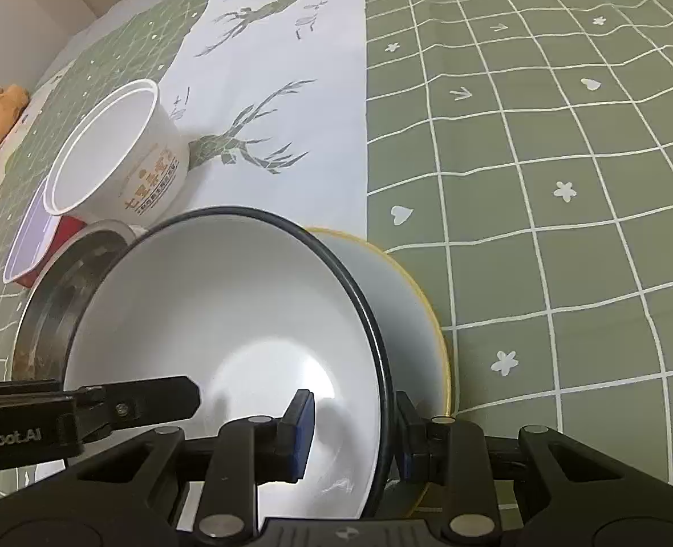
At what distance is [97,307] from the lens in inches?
5.87

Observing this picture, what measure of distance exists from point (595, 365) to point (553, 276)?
50mm

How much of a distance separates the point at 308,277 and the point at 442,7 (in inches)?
13.93

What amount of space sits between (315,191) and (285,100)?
0.125 meters

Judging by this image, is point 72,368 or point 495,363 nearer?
point 72,368

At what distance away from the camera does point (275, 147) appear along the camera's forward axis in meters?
0.327

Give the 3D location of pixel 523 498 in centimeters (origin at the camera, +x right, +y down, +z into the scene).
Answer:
(3.8, 4.6, 7.2)

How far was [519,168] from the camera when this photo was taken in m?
0.232

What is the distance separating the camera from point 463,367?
188 millimetres

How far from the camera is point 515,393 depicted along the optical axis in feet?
0.566

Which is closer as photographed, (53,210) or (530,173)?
(530,173)

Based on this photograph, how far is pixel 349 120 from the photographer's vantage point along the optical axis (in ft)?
1.013

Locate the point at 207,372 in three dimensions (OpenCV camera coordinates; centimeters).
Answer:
(-5.5, 4.2, 17.4)

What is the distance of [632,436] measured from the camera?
14.2 centimetres

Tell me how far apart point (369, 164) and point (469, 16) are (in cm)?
20.3

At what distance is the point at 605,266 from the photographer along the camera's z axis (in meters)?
0.184

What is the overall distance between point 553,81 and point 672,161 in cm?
10.7

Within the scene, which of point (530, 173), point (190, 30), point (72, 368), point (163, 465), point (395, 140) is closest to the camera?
point (163, 465)

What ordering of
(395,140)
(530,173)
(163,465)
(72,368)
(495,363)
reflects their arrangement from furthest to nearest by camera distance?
1. (395,140)
2. (530,173)
3. (495,363)
4. (72,368)
5. (163,465)

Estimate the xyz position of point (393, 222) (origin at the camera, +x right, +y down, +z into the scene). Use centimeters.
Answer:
(3.3, -3.0, 24.7)

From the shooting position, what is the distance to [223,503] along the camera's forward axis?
0.059m

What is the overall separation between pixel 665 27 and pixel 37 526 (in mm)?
463

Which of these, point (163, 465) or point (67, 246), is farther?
point (67, 246)
